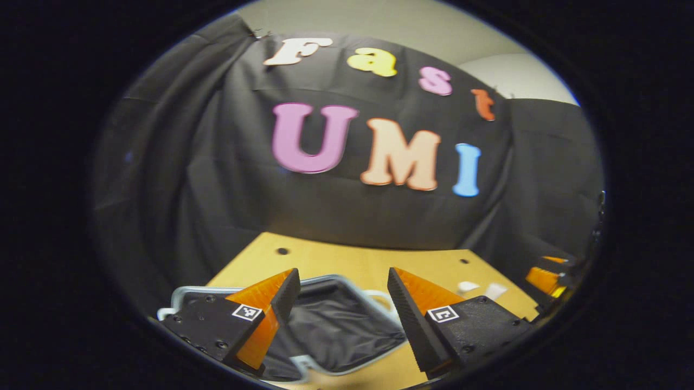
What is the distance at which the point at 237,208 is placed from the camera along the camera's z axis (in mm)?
692

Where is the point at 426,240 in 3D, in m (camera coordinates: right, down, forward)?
(0.374, 0.220, 0.740)

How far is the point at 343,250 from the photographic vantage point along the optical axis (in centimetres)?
69.9

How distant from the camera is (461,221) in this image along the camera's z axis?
2.374 ft

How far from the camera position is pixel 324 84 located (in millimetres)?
572

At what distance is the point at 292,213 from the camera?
0.699 meters

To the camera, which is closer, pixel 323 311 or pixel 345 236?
pixel 323 311

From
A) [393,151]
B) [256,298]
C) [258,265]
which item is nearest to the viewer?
[256,298]

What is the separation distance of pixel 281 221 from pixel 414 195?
582 millimetres

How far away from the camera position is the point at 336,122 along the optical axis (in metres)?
0.602

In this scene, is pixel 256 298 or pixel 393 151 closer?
pixel 256 298

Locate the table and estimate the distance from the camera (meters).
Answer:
(352, 260), 0.629 meters

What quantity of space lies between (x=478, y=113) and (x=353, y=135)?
28.83 inches

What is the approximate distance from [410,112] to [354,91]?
0.254m

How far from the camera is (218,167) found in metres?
0.626

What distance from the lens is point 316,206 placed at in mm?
688

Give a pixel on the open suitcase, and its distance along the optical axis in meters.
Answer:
(336,325), 0.292 meters

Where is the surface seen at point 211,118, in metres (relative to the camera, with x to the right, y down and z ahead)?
(-0.649, -0.439, 0.554)

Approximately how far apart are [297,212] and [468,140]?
34.94 inches
